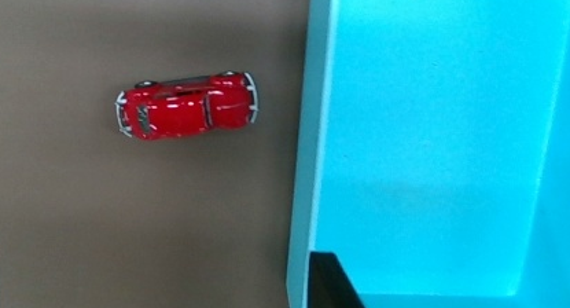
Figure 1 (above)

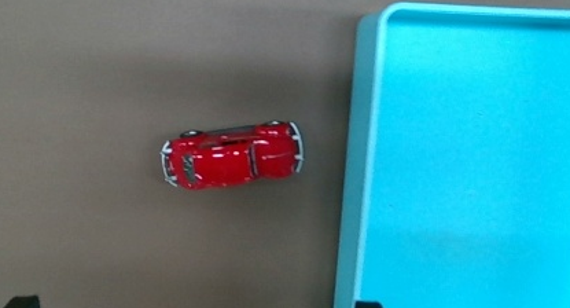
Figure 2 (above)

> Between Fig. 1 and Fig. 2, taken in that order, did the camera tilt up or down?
Up.
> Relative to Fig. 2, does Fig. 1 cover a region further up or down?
Down.
